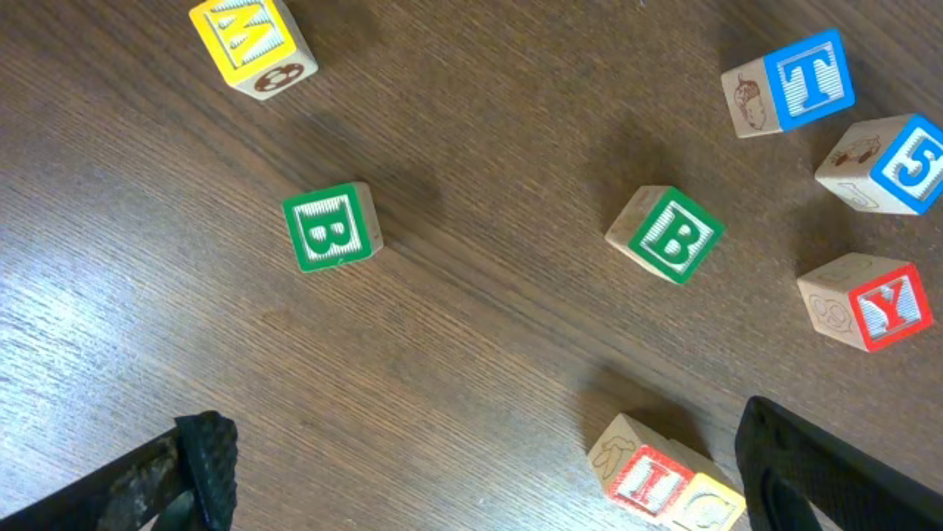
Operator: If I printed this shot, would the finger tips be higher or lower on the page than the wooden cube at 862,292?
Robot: lower
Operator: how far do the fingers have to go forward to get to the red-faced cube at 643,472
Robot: 7.8cm
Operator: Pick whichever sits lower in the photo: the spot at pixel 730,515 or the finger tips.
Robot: the spot at pixel 730,515
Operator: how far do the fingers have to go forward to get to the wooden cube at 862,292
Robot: 10.4cm
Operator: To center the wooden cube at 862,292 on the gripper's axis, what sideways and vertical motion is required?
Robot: right by 16.5cm, down by 2.6cm
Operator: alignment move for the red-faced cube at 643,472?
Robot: right by 7.6cm, down by 10.2cm
